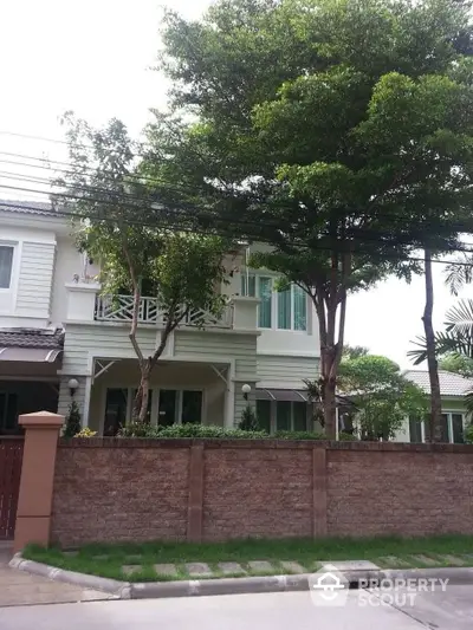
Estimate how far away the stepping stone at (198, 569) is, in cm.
664.1
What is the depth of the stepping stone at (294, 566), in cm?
684.4
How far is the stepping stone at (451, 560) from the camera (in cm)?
752.0
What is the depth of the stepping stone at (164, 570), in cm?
659.8
